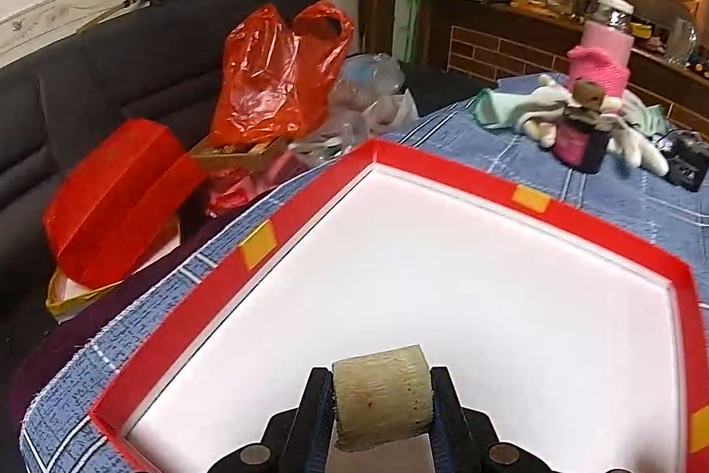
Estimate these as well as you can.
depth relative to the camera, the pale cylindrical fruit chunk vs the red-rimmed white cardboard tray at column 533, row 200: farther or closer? Closer
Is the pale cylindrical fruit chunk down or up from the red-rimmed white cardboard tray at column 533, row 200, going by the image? Down
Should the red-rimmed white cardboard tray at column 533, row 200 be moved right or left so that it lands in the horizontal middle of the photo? Left
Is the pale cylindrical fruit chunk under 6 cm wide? Yep
